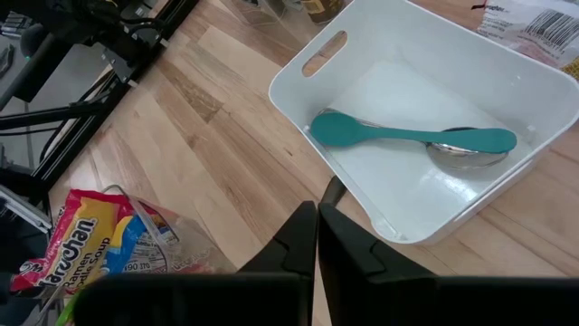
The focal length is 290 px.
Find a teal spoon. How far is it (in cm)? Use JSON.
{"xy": [336, 129], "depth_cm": 30.4}
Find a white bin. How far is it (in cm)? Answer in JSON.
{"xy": [419, 76], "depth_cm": 29.4}
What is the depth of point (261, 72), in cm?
42.4
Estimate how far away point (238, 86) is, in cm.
43.9
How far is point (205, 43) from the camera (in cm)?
53.1
